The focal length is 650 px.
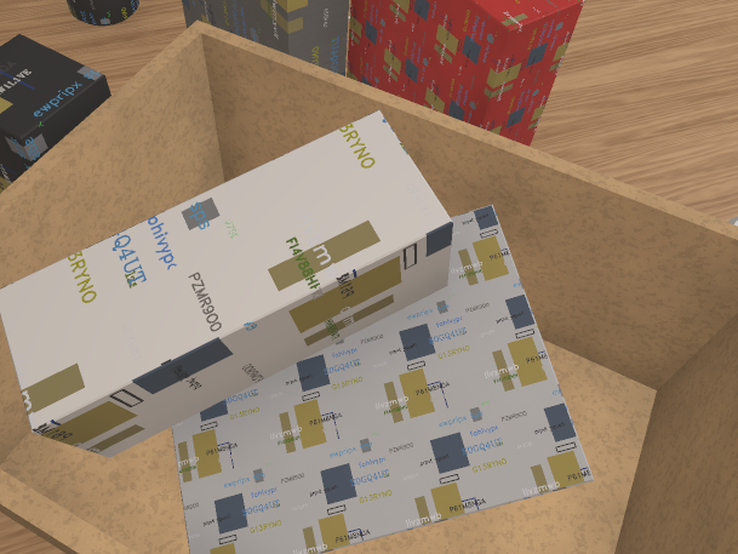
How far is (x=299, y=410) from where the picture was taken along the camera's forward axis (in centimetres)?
34.4

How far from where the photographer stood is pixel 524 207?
41.6cm

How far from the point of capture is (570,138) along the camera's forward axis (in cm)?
64.6

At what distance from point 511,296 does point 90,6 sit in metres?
0.568

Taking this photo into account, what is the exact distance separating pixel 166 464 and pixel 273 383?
137mm

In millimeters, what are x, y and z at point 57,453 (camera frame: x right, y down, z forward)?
(-208, 118, 434)

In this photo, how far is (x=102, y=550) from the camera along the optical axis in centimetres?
25.0

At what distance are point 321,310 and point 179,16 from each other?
0.547 meters

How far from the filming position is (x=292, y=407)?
345mm

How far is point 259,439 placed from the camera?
34.3cm

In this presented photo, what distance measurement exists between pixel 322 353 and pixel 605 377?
252 millimetres

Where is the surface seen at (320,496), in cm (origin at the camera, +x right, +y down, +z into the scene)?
(-2.4, 11.0, 32.9)

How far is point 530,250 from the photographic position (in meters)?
0.443

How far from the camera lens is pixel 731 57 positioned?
2.422 feet

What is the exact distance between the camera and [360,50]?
0.515 metres

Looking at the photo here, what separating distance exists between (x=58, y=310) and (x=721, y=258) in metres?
0.349

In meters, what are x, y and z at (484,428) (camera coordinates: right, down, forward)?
(0.057, 0.075, 0.326)
